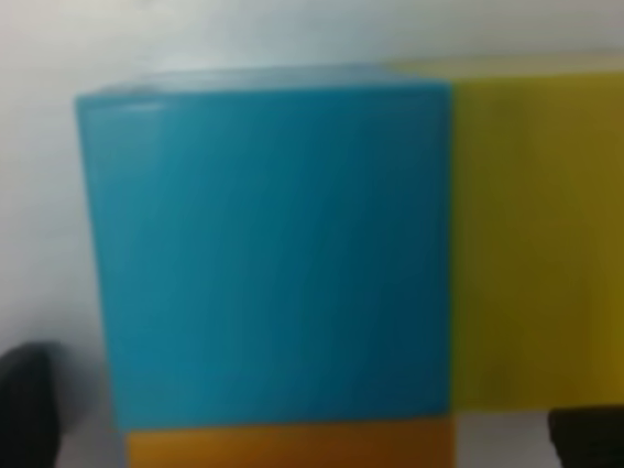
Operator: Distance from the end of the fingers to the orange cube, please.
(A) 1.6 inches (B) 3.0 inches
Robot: A
